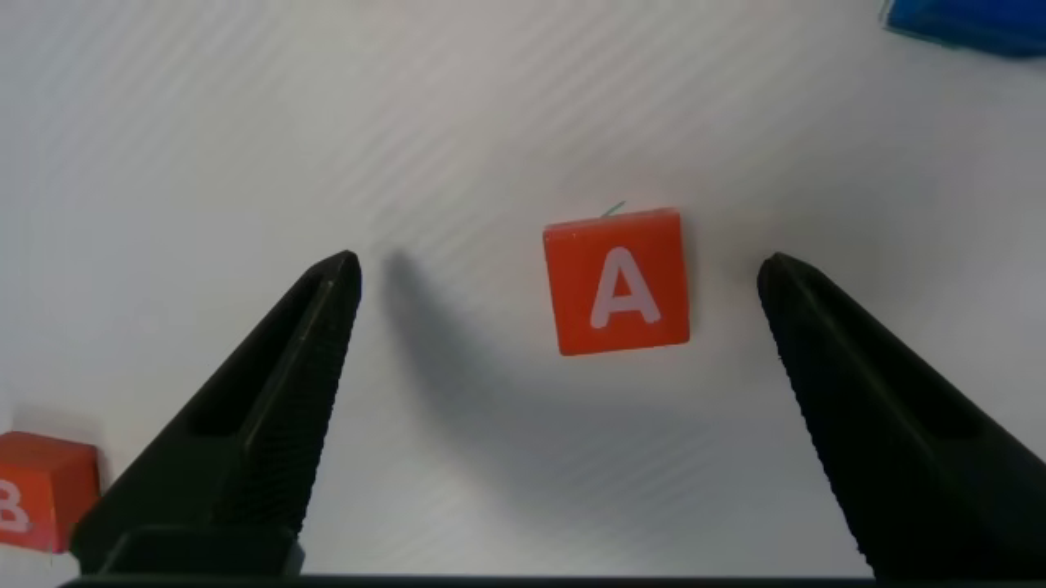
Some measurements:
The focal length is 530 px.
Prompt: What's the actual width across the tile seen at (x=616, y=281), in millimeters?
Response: 30 mm

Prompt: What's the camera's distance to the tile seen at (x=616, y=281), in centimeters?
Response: 11.7 cm

